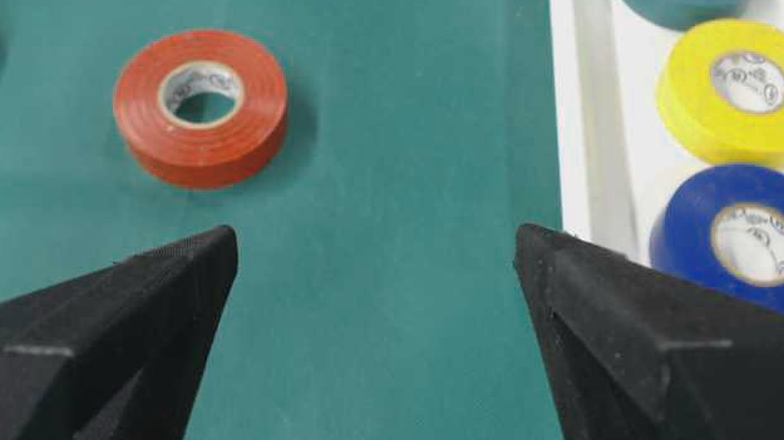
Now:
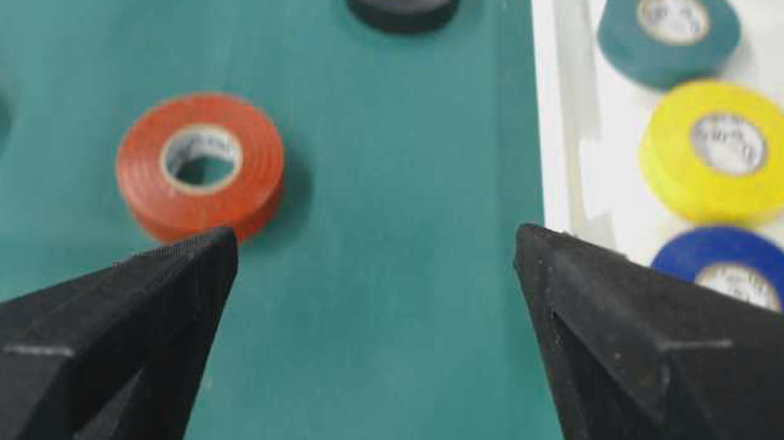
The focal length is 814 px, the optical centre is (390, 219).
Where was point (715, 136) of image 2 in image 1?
[735, 75]
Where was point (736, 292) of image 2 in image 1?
[756, 234]
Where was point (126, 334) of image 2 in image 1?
on the gripper
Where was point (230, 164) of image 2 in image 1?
[231, 101]
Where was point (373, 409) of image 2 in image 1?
[379, 350]
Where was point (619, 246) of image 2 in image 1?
[635, 185]
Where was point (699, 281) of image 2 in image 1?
[718, 221]
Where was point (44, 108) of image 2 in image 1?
[39, 44]
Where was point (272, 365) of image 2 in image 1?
[275, 305]
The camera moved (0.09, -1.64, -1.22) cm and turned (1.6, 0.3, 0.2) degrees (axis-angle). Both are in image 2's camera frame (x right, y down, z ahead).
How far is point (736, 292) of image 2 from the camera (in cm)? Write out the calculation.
In image 1: (756, 234)
Lens distortion: small
With the camera's turn undone = (756, 234) rotated by (-1.6, -0.3, -0.2) degrees = (751, 255)
Disparity in y = 255 − 292 = -37 px
Pixels from centre = 255 − 219 = 36 px
Depth = (focal length × move down − pixels from centre × move ahead) ÷ disparity = (814 × (-1.64) − 36 × (-1.22)) ÷ (-37) = (-1334.96 − (-43.92)) ÷ (-37) = -1291.04 ÷ (-37) = 34.9 cm
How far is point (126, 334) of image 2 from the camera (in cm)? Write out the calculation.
In image 1: it moves with the camera, so can't triangulate
Depth ≈ 10.6 cm
